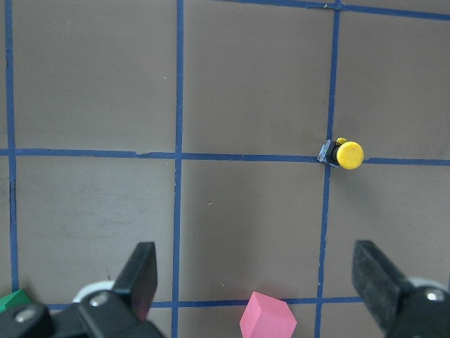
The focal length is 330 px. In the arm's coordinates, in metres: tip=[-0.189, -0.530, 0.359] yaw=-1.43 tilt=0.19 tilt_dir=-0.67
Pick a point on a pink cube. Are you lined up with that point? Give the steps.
Pink cube: pixel (268, 318)
Spot straight below the gripper: (211, 176)
Gap right in the picture ≈ 0.074 m
Gap up in the picture ≈ -0.200 m
Picture right, in the arm's axes = (cos(yaw), sin(yaw)) = (cos(-1.43), sin(-1.43)) = (0.140, -0.990)
Picture up, in the arm's axes = (-sin(yaw), cos(yaw)) = (0.990, 0.140)
Move = gap right * picture right + gap up * picture up = 0.074 * (0.140, -0.990) + (-0.200) * (0.990, 0.140) = (-0.188, -0.101) m
New position = tip + move = (-0.189, -0.530) + (-0.188, -0.101) = (-0.377, -0.631) m
Distance to move = sqrt((-0.188)^2 + (-0.101)^2) = 0.213 m
Lined up (within 0.02 m)? 0.213 >= 0.02, so no
